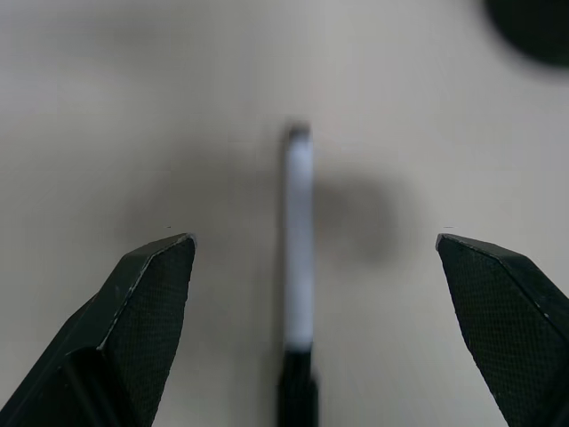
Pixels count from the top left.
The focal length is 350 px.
Seen from the camera, the white marker at x=299, y=249 lies at a depth of 11.4 cm.
Measured from the camera, the spot at x=223, y=127 is 11.6 cm away.
Measured from the camera, the spot at x=290, y=168 is 11.7 cm away.
The straight-line distance between the white marker at x=299, y=249 and the spot at x=220, y=162 is 3.8 cm.
From the lens, the spot at x=491, y=249 is about 8.0 cm away.
The picture puts the spot at x=220, y=162 at a depth of 11.5 cm.
The camera is separated from the spot at x=311, y=353 by 10.9 cm.
